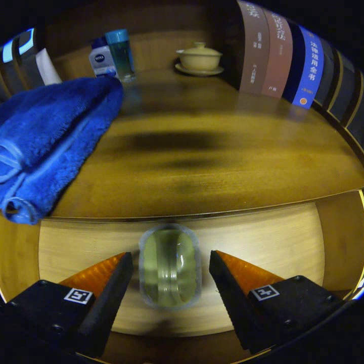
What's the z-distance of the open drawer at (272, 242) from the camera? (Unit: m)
The open drawer at (272, 242) sits about 0.182m away.
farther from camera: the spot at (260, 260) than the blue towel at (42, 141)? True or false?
True
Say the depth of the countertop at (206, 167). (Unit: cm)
12.3cm from the camera.
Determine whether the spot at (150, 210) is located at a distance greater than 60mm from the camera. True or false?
True
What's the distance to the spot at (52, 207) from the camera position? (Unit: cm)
Roughly 10.4cm.
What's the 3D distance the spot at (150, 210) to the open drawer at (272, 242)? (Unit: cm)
17.6cm or so.
